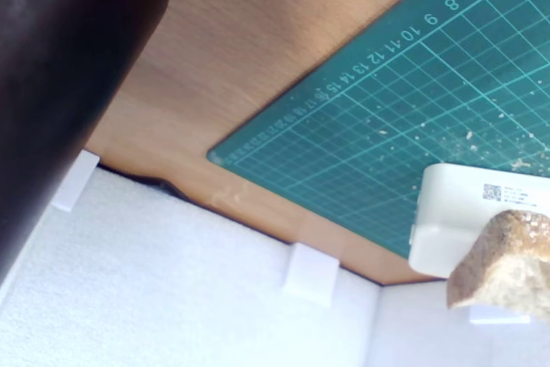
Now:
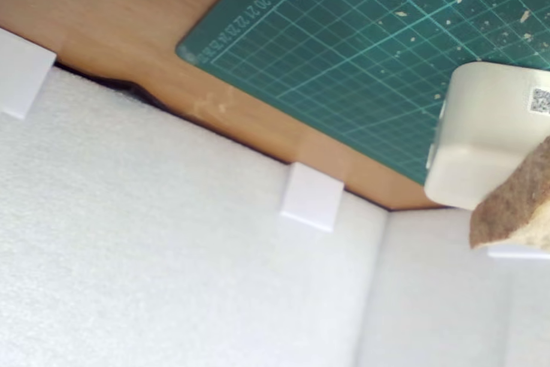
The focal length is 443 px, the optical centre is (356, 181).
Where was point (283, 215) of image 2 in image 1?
[286, 288]
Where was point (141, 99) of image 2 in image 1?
[168, 192]
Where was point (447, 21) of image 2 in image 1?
[416, 137]
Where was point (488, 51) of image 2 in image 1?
[448, 156]
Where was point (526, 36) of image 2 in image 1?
[473, 147]
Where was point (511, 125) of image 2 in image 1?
[468, 210]
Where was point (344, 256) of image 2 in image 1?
[341, 328]
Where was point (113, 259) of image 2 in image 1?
[138, 333]
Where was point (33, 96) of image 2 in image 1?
[79, 192]
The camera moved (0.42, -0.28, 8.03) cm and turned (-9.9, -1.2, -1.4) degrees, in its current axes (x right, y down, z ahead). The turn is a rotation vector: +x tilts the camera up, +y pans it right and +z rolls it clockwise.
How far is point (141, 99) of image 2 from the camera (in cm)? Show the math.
In image 1: (168, 192)
Lens distortion: small
Without the rotation = (168, 192) rotated by (9.9, 1.2, 1.4) degrees = (177, 111)
Parallax in x = 177 − 141 = 36 px
Pixels from centre = 177 − 356 = -179 px
Depth = (focal length × move right − pixels from centre × move ahead) ÷ parallax = (443 × 0.42 − (-179) × 8.03) ÷ 36 = (186.06 − (-1437.37)) ÷ 36 = 1623.43 ÷ 36 = 45.1 cm
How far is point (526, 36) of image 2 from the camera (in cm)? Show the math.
In image 1: (473, 147)
Lens distortion: small
Without the rotation = (473, 147) rotated by (9.9, 1.2, 1.4) degrees = (488, 71)
Parallax in x = 488 − 526 = -38 px
Pixels from centre = 488 − 356 = 132 px
Depth = (focal length × move right − pixels from centre × move ahead) ÷ parallax = (443 × 0.42 − 132 × 8.03) ÷ (-38) = (186.06 − 1059.96) ÷ (-38) = -873.9 ÷ (-38) = 23.0 cm
